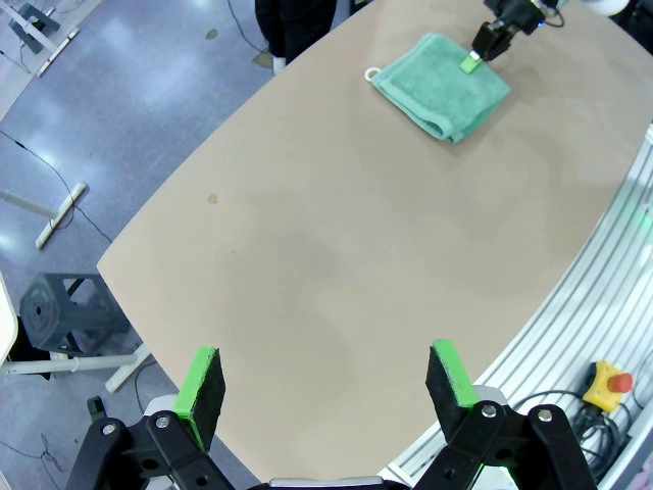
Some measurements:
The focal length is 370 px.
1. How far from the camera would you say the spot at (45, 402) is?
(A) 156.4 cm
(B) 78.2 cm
(A) 156.4 cm
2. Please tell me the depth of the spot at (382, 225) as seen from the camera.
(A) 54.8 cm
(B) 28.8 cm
(A) 54.8 cm
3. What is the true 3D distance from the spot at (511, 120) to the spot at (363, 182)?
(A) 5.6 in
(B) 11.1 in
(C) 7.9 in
(B) 11.1 in
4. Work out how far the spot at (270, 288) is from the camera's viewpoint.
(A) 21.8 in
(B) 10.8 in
(A) 21.8 in
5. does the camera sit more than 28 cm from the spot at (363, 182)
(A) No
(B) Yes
(B) Yes
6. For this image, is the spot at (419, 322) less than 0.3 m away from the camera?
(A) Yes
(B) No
(B) No
